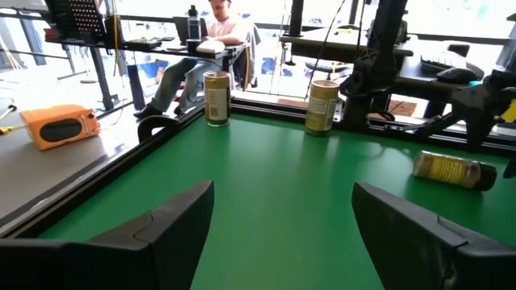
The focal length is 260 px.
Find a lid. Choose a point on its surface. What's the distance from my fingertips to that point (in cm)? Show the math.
Where the fingertips would meet: pixel (284, 193), depth ≈ 11.0 cm
Lid: pixel (484, 184), depth ≈ 40.1 cm
Forward = object depth - fingertip depth = 40.1 - 11.0 = 29.1 cm
Right of the fingertips ≈ 33.8 cm
Down from the fingertips ≈ 3.9 cm
Distance = √(forward² + right² + down²) = √(29.1² + 33.8² + 3.9²) = 44.8 cm
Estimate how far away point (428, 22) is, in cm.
237.6
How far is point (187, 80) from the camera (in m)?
2.410
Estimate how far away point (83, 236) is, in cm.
30.1
